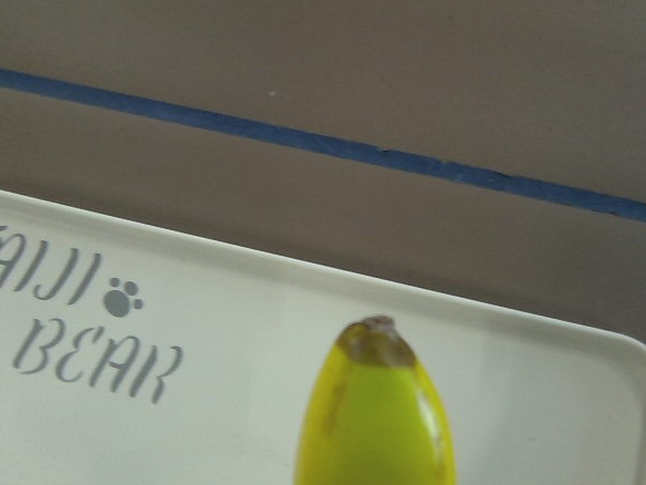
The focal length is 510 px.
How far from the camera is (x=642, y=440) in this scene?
0.247m

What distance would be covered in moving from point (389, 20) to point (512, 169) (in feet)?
0.339

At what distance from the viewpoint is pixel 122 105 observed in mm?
274

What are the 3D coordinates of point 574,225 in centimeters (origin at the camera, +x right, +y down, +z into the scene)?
(12.9, -0.9, 26.3)

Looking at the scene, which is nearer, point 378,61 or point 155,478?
point 155,478

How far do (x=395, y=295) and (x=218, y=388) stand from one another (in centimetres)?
9.9

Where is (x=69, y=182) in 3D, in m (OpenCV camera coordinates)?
(-0.133, -0.032, 0.269)

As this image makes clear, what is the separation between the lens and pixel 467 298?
0.259 meters

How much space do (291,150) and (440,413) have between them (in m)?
0.149

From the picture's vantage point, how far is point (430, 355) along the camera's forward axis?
254 millimetres

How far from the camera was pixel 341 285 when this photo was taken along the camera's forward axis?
25.9 cm

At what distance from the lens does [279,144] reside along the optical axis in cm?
27.0

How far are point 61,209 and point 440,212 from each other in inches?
7.58

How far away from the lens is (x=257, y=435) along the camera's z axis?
252 mm

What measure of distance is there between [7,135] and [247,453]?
20.7 cm

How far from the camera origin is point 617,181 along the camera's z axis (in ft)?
0.871

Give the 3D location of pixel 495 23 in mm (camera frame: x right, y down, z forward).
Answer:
(92, -117, 276)

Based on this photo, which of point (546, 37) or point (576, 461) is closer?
point (576, 461)

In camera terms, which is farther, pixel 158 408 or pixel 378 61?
pixel 378 61

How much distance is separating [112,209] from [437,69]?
18.6 centimetres

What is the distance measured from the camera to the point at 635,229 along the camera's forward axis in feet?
0.861
